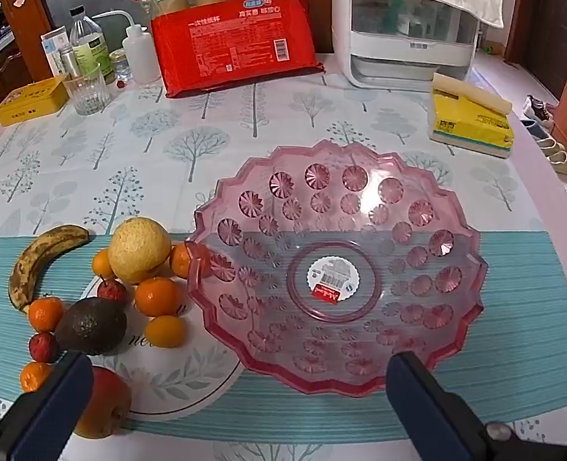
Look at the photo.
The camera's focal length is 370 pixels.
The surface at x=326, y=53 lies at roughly 73.7 cm from the camera.
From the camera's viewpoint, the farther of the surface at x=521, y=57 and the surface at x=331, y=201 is the surface at x=521, y=57.
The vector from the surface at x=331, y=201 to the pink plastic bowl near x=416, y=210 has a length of 9.8 cm.
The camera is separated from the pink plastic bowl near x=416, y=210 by 37.9 cm.
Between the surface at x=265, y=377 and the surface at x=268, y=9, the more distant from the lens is the surface at x=268, y=9.
